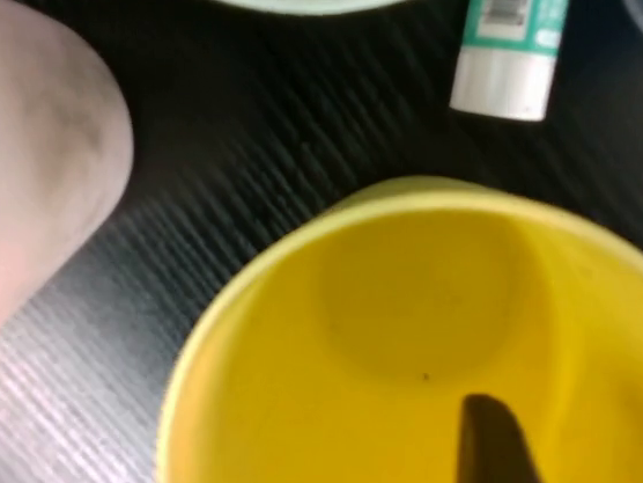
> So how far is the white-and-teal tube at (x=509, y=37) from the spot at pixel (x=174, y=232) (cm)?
9.5 cm.
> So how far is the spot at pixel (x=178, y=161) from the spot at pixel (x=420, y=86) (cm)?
6.3 cm.
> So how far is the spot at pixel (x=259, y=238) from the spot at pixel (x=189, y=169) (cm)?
2.5 cm.
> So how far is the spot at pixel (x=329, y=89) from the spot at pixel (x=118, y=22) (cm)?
5.3 cm.
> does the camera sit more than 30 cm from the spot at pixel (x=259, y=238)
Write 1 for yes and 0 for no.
0
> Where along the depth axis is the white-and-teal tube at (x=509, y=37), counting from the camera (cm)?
15.7 cm.
